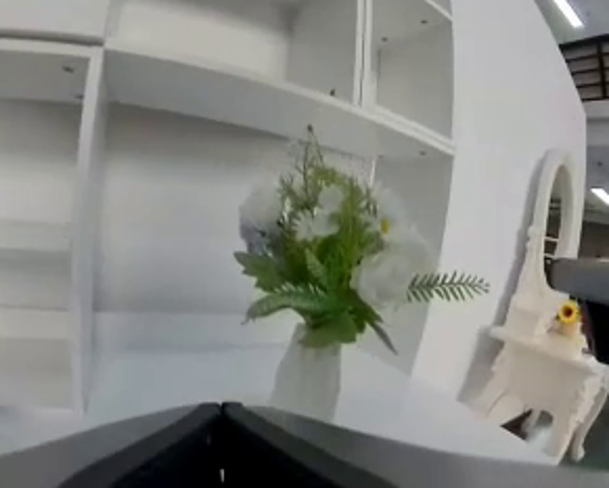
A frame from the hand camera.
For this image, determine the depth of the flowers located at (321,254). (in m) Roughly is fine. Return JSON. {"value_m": 0.24}
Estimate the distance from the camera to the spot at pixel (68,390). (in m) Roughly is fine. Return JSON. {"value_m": 0.36}
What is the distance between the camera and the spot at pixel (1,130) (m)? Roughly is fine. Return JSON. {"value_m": 0.41}
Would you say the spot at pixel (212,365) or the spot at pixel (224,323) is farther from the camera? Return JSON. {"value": "spot at pixel (224,323)"}
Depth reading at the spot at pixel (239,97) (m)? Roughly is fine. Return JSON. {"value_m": 0.48}
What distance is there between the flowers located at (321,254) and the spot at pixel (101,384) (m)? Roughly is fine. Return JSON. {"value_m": 0.45}
